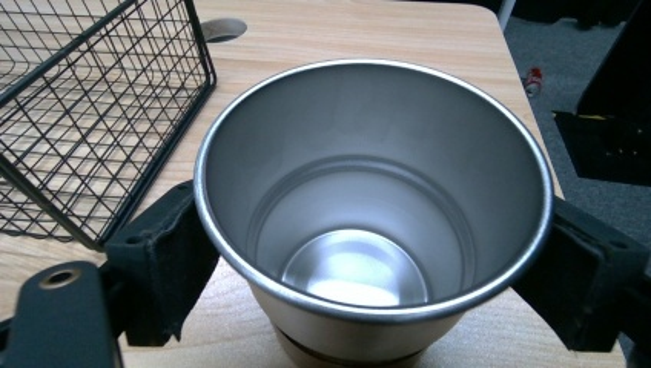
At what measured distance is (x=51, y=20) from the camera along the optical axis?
12.70 inches

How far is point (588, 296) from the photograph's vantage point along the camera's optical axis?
61mm

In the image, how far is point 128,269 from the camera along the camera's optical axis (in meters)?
0.060

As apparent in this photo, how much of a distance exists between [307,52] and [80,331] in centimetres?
25.9

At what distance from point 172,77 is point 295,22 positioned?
126 millimetres

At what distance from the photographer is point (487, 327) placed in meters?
0.130

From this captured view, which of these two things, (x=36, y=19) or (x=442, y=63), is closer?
(x=442, y=63)

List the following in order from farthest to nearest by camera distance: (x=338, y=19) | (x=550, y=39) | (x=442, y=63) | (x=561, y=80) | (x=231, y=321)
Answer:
(x=550, y=39) → (x=561, y=80) → (x=338, y=19) → (x=442, y=63) → (x=231, y=321)

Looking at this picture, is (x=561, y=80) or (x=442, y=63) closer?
(x=442, y=63)

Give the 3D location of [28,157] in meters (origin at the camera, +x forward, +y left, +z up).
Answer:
(0.197, 0.177, 0.016)

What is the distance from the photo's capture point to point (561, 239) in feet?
0.218

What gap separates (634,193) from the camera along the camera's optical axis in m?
0.936

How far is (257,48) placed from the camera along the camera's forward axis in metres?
0.278

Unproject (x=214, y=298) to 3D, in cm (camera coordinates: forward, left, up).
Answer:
(14.0, 4.7, -4.8)

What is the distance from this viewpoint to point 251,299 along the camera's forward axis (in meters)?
0.140

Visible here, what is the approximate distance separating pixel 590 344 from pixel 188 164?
0.612ft

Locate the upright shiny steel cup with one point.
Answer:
[373,207]

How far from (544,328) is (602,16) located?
6.952 feet
